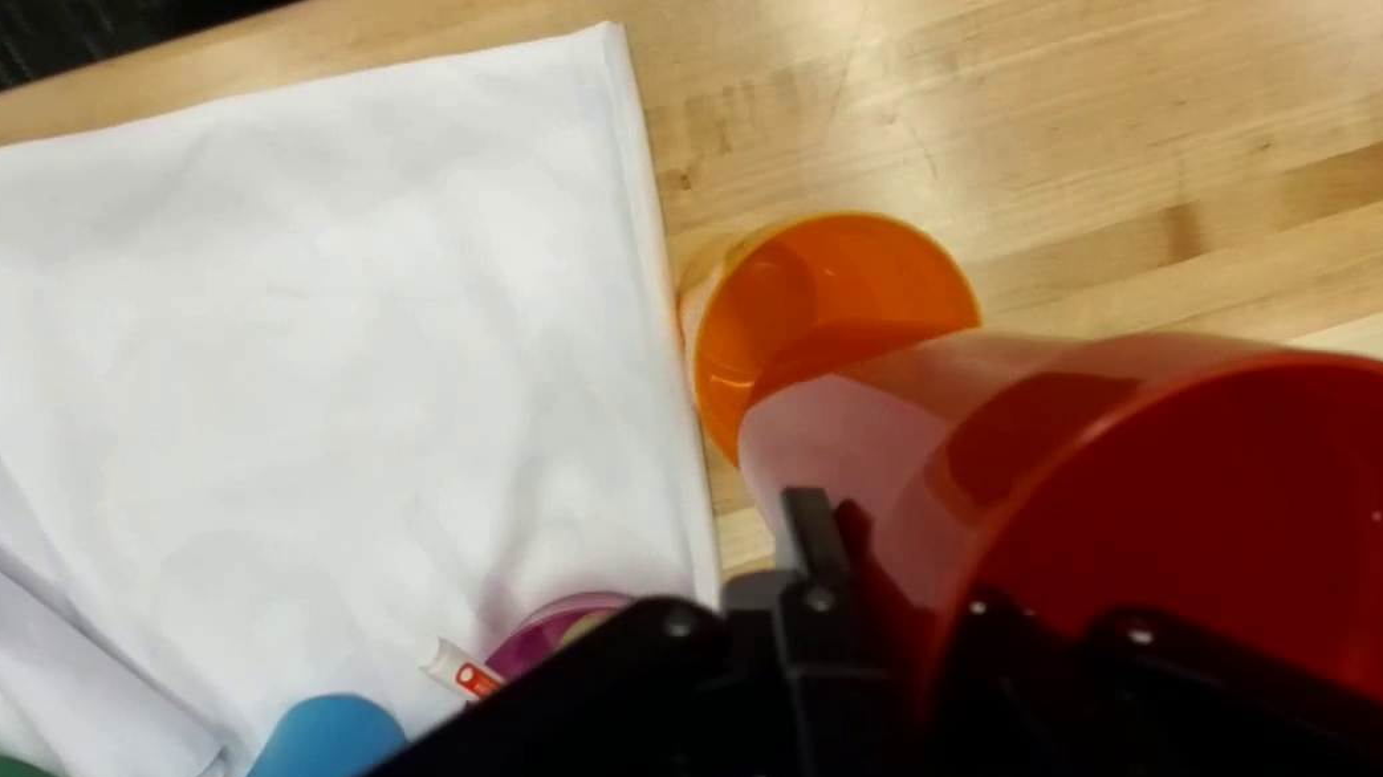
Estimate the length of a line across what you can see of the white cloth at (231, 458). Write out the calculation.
True size ≈ 26.3 cm
Opposite edges: (165, 115), (280, 711)
Size in pixels = √((280 - 165)² + (711 - 115)²) = 607 px
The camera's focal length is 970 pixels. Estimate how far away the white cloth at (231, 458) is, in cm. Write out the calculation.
Distance = focal length · true size / size in pixels = 970 · 26.3 / 607 = 42.0 cm
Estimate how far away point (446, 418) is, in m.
0.427
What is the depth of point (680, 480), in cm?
44.1
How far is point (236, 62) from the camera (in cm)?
38.7
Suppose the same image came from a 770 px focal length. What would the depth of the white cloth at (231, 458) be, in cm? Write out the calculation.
Distance = focal length · true size / size in pixels = 770 · 26.3 / 607 = 33.4 cm
